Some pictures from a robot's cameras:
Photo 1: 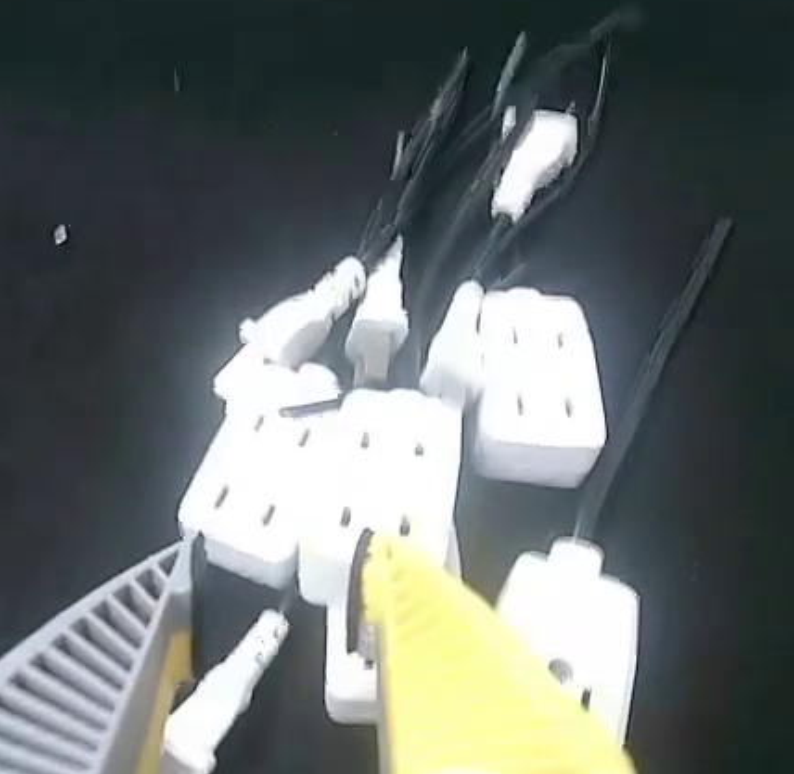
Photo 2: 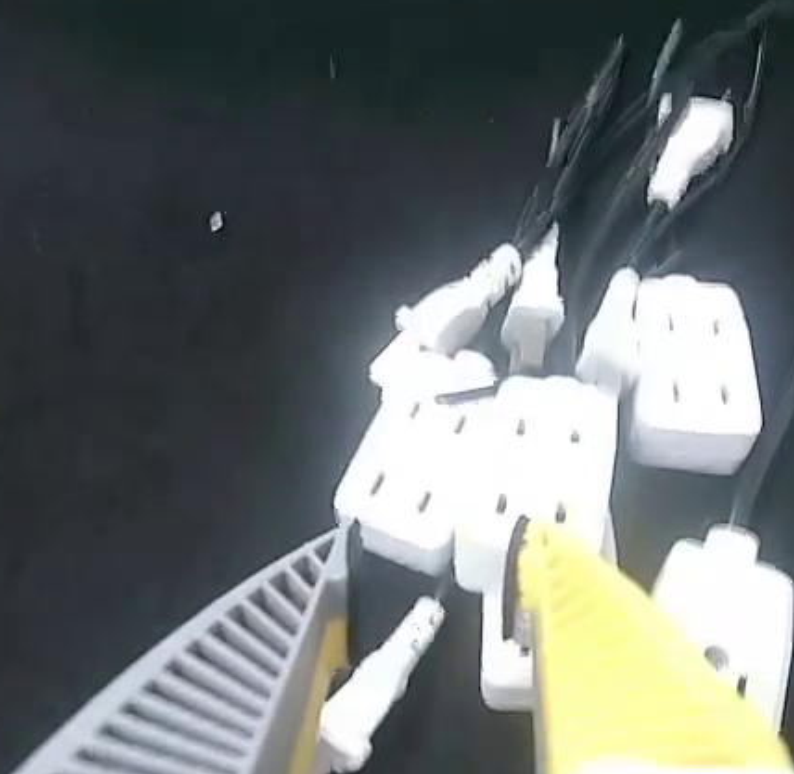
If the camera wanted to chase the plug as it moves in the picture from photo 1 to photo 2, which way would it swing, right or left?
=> right
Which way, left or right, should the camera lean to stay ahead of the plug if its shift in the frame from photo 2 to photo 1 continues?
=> left
